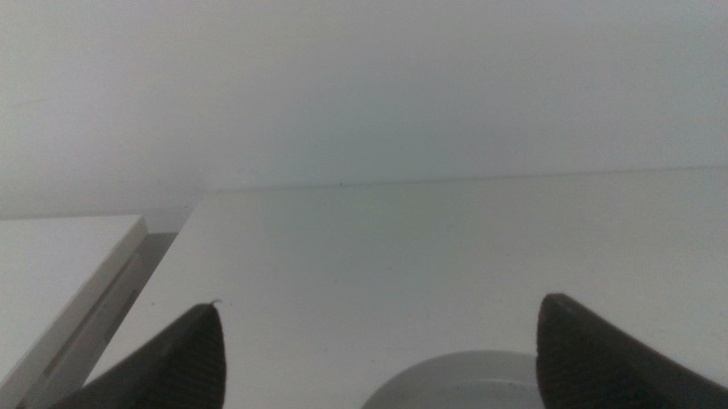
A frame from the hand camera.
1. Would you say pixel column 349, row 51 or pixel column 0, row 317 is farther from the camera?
Pixel column 349, row 51
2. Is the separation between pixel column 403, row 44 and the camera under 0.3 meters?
No
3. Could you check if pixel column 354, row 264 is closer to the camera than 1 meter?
Yes
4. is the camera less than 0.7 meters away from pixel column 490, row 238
Yes
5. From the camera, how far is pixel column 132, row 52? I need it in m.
0.575 meters
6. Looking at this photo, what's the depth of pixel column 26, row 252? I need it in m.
0.546 meters
